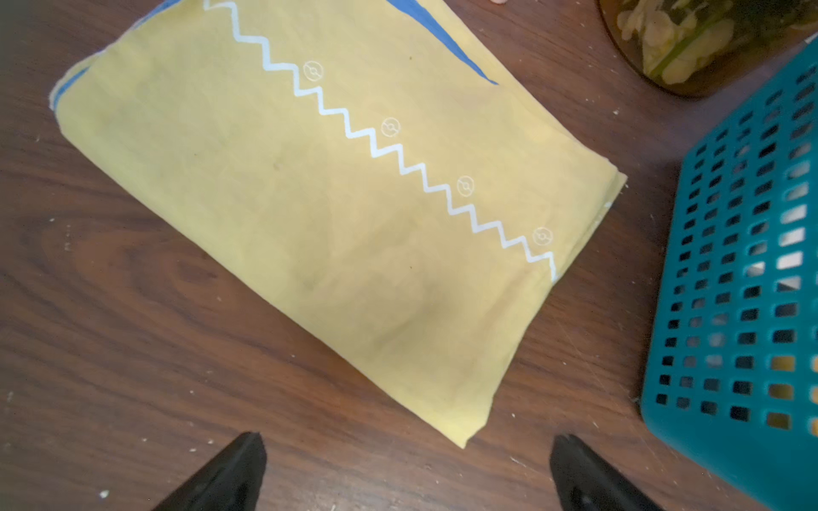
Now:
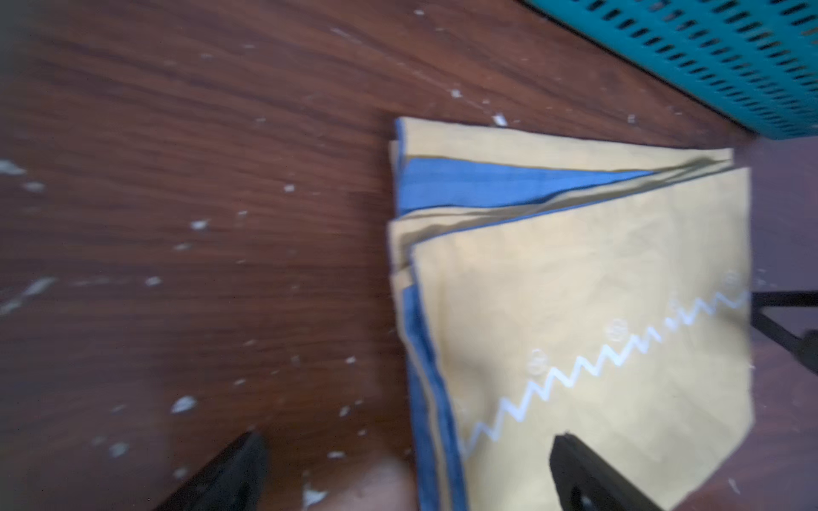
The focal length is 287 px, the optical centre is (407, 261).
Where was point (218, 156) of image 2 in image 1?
out of view
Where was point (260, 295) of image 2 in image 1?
out of view
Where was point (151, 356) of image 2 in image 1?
out of view
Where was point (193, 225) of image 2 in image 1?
out of view
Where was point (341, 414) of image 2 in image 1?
out of view
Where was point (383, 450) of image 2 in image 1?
out of view
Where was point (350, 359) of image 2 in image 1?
out of view
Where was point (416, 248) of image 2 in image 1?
out of view
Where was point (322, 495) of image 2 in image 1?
out of view
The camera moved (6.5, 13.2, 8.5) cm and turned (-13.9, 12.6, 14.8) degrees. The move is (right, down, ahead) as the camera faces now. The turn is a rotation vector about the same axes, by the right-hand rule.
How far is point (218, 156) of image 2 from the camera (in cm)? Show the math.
Match in image 1: out of view, so can't triangulate
Depth by eye ≈ 9.3 cm
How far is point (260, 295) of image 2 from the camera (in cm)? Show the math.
Match in image 1: out of view, so can't triangulate
Depth by eye ≈ 9.8 cm
